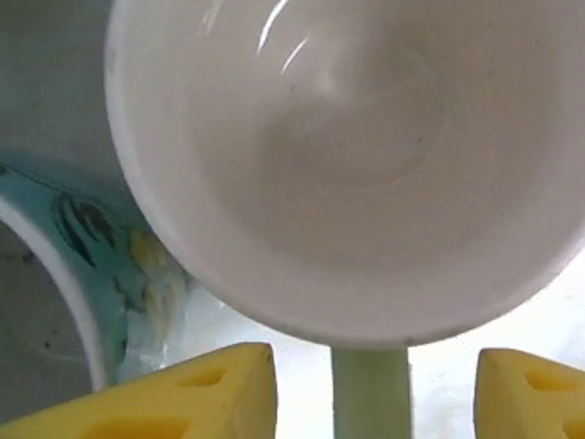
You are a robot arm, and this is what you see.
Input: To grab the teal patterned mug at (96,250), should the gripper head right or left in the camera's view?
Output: Left
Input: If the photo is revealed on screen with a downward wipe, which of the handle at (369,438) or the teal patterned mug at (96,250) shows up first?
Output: The teal patterned mug
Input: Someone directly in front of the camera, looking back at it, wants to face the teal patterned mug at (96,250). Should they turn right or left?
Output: Right
